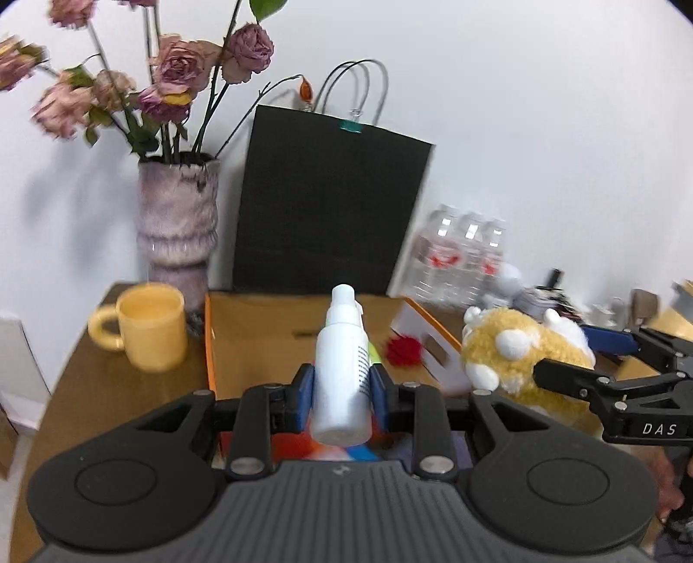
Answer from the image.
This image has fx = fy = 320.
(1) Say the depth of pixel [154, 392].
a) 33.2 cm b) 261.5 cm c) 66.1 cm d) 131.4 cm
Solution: a
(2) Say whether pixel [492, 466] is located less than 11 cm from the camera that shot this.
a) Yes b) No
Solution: a
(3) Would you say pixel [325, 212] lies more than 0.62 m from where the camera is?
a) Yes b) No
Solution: b
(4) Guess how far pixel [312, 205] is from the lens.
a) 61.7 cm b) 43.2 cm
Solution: b
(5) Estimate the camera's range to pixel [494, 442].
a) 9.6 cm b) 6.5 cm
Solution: b
